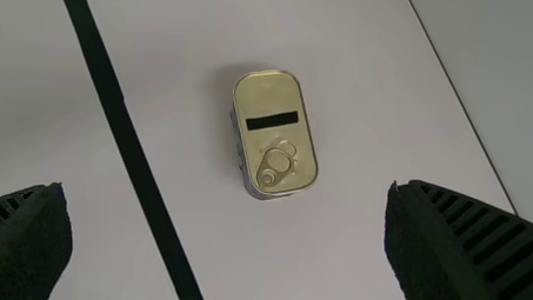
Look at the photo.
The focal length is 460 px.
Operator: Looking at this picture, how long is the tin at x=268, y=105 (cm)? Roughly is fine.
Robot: The physical length of the tin at x=268, y=105 comes to roughly 10 cm.
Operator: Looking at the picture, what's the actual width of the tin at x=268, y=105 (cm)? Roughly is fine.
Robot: The tin at x=268, y=105 is roughly 6 cm across.
